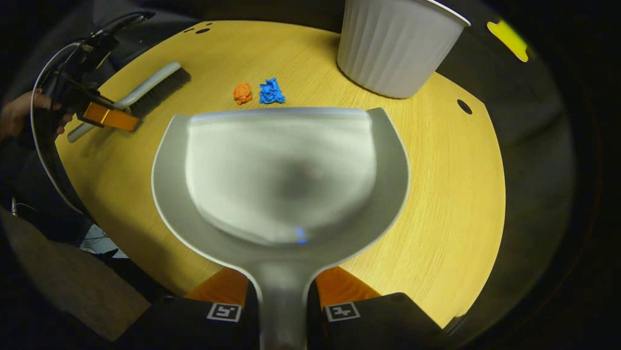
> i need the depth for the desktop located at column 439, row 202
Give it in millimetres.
249 millimetres
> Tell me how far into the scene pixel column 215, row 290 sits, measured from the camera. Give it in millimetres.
82 millimetres
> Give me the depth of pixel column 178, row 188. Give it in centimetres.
13.2 centimetres
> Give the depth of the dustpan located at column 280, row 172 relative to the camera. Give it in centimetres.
16.4 centimetres
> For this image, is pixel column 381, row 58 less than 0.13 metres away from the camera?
No
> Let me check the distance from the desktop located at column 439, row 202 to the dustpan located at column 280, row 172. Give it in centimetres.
24.6 centimetres
